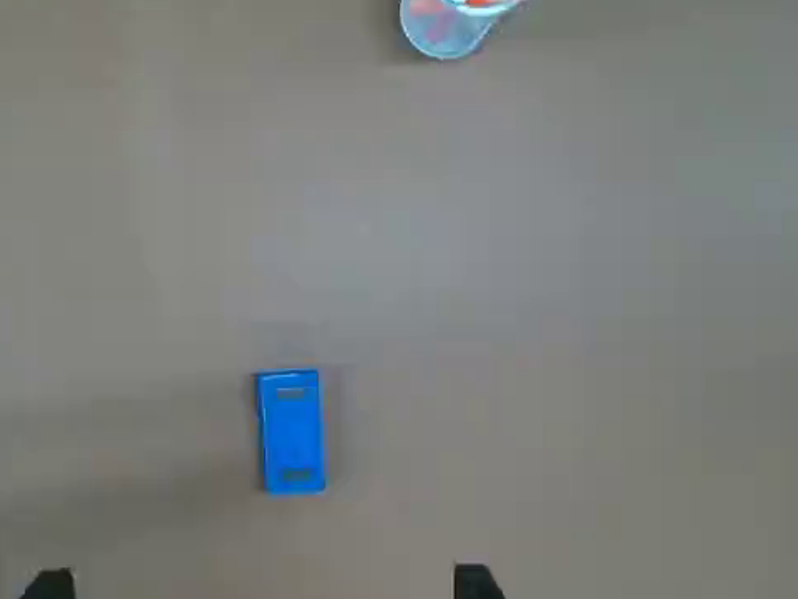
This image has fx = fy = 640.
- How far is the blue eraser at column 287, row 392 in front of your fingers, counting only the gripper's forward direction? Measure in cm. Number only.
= 40.1
